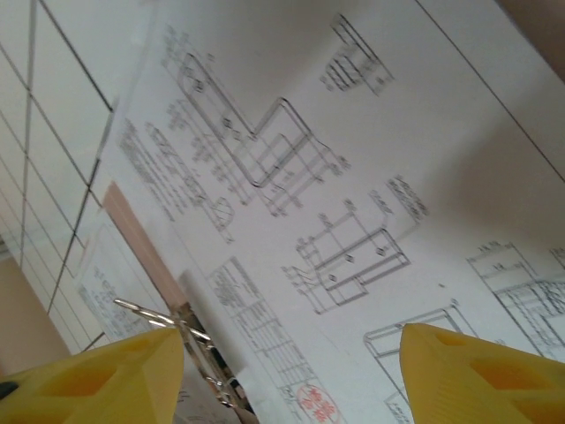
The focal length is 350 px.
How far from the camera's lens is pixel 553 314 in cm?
9.7

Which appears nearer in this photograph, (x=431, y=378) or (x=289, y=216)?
(x=431, y=378)

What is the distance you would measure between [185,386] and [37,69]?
29.0 cm

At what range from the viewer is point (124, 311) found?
0.350 m

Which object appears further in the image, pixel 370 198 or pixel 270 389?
pixel 270 389

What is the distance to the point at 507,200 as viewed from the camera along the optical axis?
9.5cm

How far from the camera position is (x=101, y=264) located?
0.337 m

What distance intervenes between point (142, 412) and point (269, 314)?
0.118 meters

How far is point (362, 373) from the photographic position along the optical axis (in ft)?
0.510

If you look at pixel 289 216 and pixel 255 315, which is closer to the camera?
pixel 289 216

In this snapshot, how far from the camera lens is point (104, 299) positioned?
0.378m

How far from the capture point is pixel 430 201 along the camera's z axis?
10.8 centimetres

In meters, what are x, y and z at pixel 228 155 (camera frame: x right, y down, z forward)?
(-0.025, -0.027, 0.160)

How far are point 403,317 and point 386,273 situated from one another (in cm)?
1.9

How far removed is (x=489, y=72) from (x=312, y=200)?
0.233 ft

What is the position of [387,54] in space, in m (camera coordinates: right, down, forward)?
(0.031, -0.047, 0.100)

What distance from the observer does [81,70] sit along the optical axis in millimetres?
224

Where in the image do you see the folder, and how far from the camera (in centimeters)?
(141, 243), 25.9 centimeters
